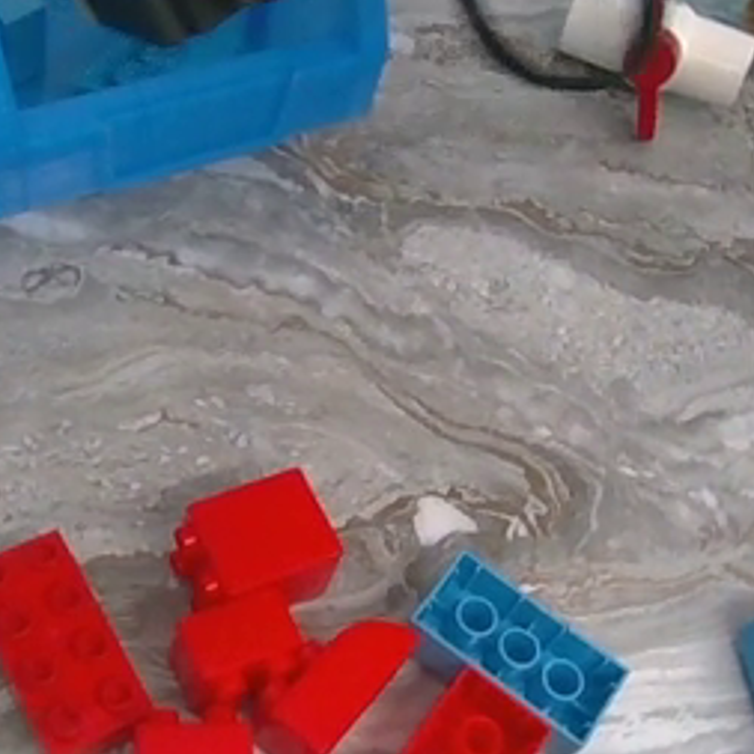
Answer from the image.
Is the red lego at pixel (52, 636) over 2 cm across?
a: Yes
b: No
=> a: Yes
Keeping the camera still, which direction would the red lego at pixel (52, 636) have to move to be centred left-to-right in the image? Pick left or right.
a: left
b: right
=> b: right
